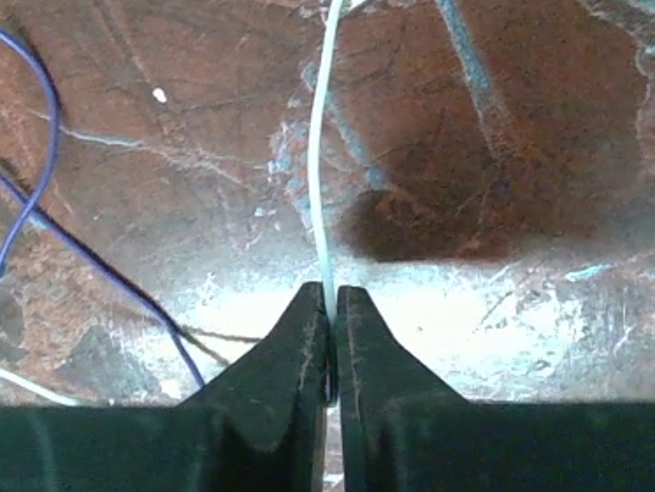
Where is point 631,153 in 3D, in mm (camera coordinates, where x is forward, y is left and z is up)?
(136, -61, 18)

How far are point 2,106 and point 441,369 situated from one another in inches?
4.95

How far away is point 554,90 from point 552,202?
0.079 ft

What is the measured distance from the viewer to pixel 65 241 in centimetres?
18.2

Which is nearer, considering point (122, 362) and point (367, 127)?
point (367, 127)

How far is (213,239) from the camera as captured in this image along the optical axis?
17.0cm

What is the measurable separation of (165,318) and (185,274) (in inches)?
0.62

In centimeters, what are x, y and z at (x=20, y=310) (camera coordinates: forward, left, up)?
(19.7, 8.7, -1.8)

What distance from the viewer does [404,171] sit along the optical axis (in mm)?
150

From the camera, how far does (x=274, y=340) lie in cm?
10.8

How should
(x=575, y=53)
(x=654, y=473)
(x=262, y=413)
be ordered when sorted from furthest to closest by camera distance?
(x=575, y=53) > (x=262, y=413) > (x=654, y=473)

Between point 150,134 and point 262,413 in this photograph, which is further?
point 150,134

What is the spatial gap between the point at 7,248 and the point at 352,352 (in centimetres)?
12.4

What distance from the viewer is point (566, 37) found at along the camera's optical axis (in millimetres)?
130

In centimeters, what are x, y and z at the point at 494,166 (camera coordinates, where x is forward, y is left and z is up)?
(14.4, -3.5, 1.7)

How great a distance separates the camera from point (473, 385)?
16.8 centimetres

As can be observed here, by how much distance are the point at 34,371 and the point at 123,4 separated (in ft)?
0.37

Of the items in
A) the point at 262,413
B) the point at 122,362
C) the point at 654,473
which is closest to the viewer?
the point at 654,473

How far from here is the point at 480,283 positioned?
156 millimetres

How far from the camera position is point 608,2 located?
125 mm

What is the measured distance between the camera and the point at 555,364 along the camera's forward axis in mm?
160

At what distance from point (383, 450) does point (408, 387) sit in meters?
0.05
